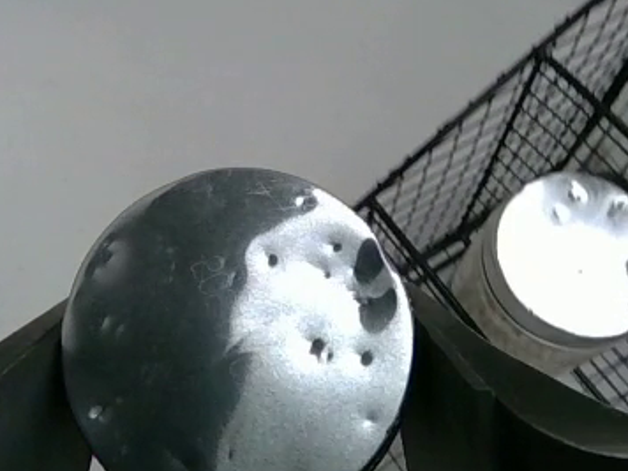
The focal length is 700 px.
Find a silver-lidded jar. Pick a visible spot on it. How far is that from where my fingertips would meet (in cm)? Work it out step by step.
Where the fingertips would meet: at (250, 300), depth ≈ 14.9 cm
Silver-lidded jar: at (237, 346), depth ≈ 11.0 cm
Ahead = object depth − fingertip depth = 11.0 − 14.9 = -3.9 cm
Right of the fingertips ≈ -0.1 cm
Down from the fingertips ≈ 0.2 cm
Straight-line distance = √(ahead² + right² + down²) = √((-3.9)² + (-0.1)² + 0.2²) = 3.9 cm
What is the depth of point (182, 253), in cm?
11.7
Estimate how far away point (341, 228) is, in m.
0.118
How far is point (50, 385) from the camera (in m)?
0.108
